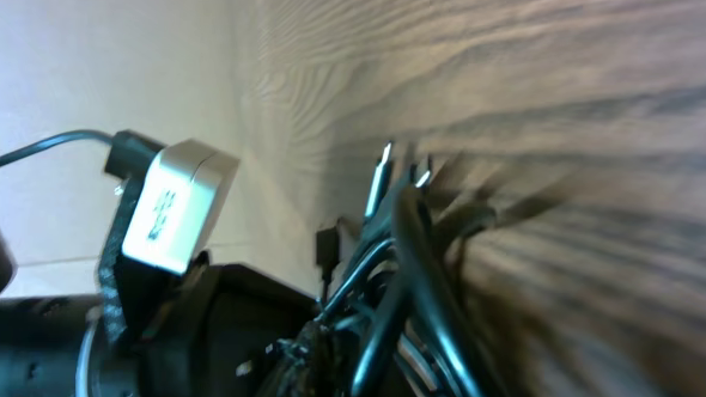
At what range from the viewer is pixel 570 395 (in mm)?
86

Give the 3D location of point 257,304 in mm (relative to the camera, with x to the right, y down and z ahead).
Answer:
(-39, 44, 160)

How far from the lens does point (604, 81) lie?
0.073m

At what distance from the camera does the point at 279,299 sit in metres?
0.166

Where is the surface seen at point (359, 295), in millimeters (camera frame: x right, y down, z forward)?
(2, 37, 147)

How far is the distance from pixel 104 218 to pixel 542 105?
33.76 inches

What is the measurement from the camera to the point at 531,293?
9.4cm

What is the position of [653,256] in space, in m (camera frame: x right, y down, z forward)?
(0.053, 0.010, 0.068)

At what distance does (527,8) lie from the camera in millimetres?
89

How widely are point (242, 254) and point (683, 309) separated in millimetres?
786

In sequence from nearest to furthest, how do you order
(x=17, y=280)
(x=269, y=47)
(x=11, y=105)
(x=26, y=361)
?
(x=26, y=361) < (x=269, y=47) < (x=11, y=105) < (x=17, y=280)

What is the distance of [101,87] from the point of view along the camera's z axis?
0.706 m

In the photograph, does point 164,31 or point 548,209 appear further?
point 164,31

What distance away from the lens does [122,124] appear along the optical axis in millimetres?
730

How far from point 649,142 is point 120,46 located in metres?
0.840

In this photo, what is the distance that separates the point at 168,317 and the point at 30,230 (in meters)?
0.787

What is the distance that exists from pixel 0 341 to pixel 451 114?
183 millimetres

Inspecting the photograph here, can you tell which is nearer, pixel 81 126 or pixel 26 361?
pixel 26 361

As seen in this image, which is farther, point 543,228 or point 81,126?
point 81,126

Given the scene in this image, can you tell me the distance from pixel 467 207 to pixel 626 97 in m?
0.052

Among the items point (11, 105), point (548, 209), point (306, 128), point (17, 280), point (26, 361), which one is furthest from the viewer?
point (17, 280)

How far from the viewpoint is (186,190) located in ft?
0.414

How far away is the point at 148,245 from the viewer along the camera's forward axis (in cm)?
12.9
